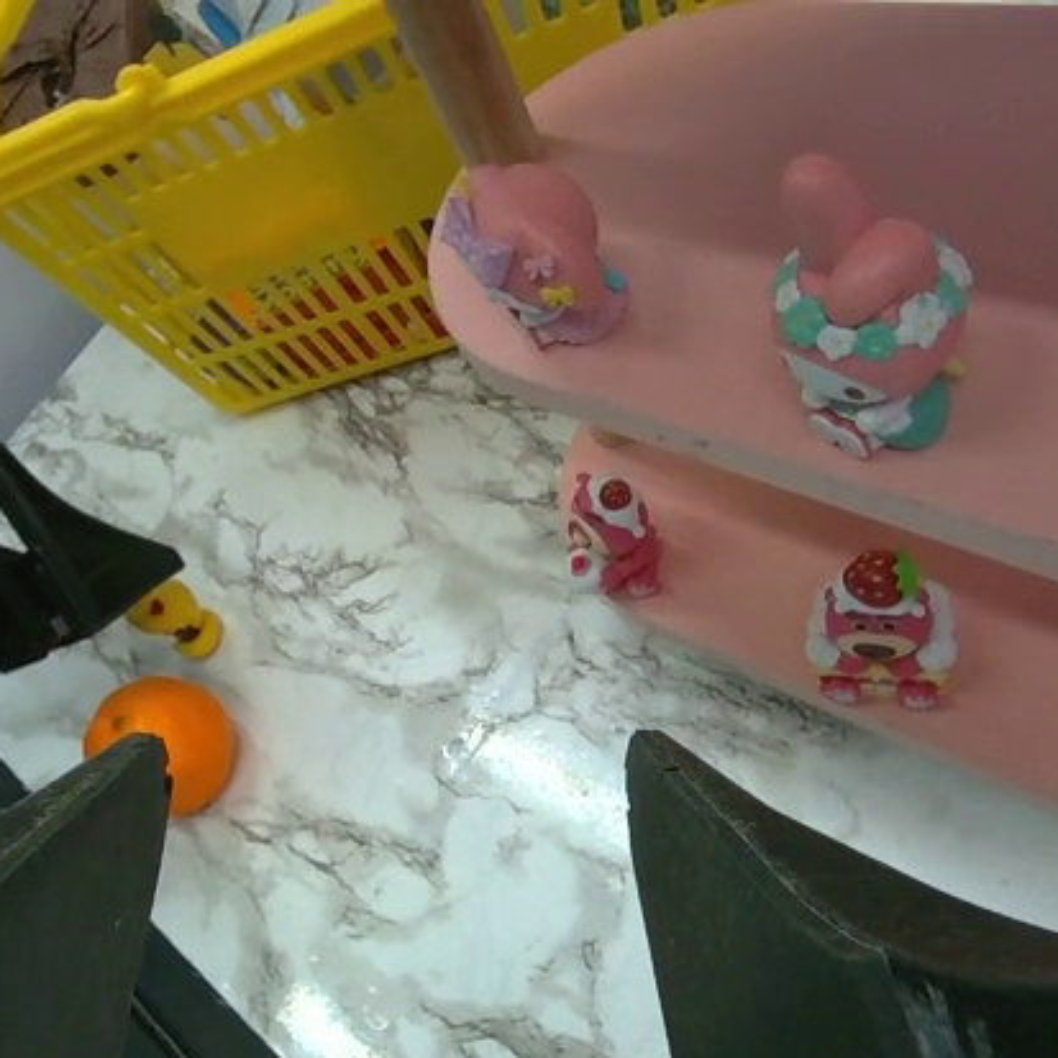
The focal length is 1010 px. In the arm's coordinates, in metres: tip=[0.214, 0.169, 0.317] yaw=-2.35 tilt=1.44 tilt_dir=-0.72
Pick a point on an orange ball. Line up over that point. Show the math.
Orange ball: pixel (175, 710)
Going straight down, the gripper lands at: (737, 1052)
Gap right in the image ≈ -0.244 m
Gap up in the image ≈ 0.170 m
Image right, in the arm's axes = (cos(yaw), sin(yaw)) = (cos(-2.35), sin(-2.35)) = (-0.703, -0.711)
Image up, in the arm's axes = (-sin(yaw), cos(yaw)) = (0.711, -0.703)
Move = gap right × image right + gap up × image up = -0.244 × (-0.703, -0.711) + 0.170 × (0.711, -0.703) = (0.292, 0.054) m
Target = tip + move = (0.214, 0.169) + (0.292, 0.054) = (0.506, 0.223) m
Length of the move = √(0.292² + 0.054²) = 0.297 m
Lined up to begin with (within 0.02 m)? 0.297 ≥ 0.02, so no
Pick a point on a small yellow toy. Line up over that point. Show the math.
Small yellow toy: pixel (167, 613)
Going straight down, the gripper lands at: (737, 1052)
Gap right in the image ≈ -0.266 m
Gap up in the image ≈ 0.239 m
Image right, in the arm's axes = (cos(yaw), sin(yaw)) = (cos(-2.35), sin(-2.35)) = (-0.703, -0.711)
Image up, in the arm's axes = (-sin(yaw), cos(yaw)) = (0.711, -0.703)
Move = gap right × image right + gap up × image up = -0.266 × (-0.703, -0.711) + 0.239 × (0.711, -0.703) = (0.357, 0.021) m
Target = tip + move = (0.214, 0.169) + (0.357, 0.021) = (0.571, 0.190) m
Length of the move = √(0.357² + 0.021²) = 0.358 m
Lined up to begin with (within 0.02 m)? 0.358 ≥ 0.02, so no
